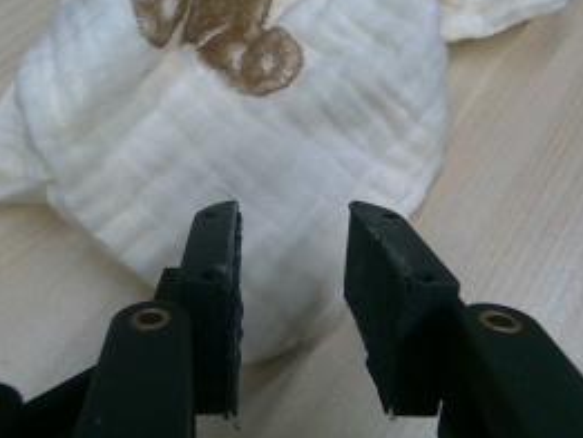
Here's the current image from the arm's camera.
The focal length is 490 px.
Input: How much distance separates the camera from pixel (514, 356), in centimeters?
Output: About 6.4 cm.
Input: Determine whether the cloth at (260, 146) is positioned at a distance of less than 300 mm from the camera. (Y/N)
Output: Y.
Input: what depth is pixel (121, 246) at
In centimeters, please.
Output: About 12.2 cm.
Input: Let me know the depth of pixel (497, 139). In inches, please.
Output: About 6.1 in.
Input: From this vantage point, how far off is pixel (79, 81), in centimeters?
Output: About 10.9 cm.
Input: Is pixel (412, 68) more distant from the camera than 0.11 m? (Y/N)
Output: Y.
